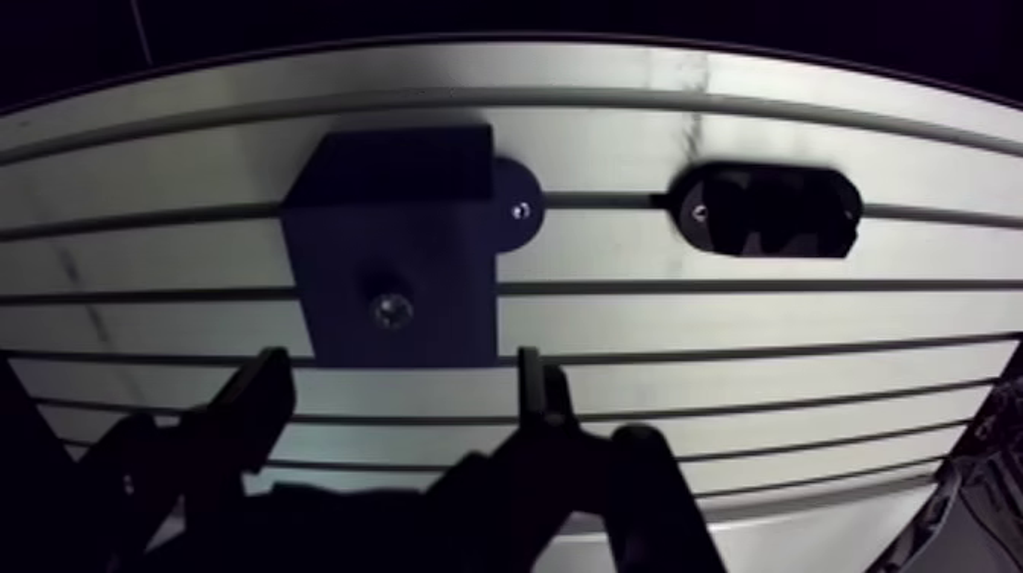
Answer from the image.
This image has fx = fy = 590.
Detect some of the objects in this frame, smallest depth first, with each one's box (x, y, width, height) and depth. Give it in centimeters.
1. black plastic bracket: [282, 125, 263, 242], 19.6 cm
2. black plastic bracket: [664, 163, 199, 95], 25.0 cm

